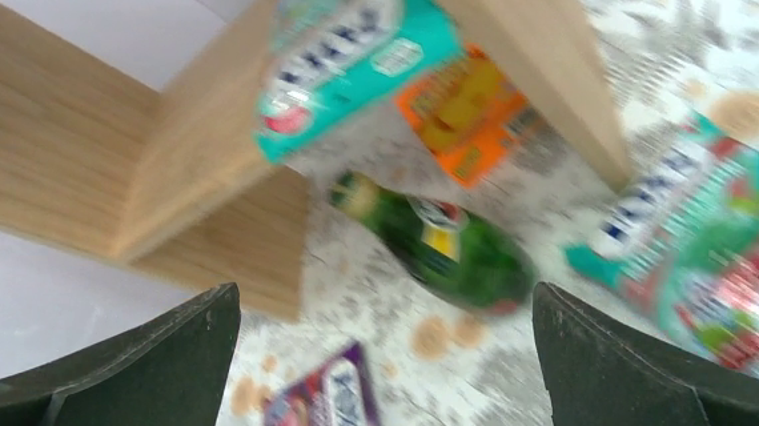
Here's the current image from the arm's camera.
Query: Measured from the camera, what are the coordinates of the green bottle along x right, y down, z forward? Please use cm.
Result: [4.1, 1.4, 34.1]
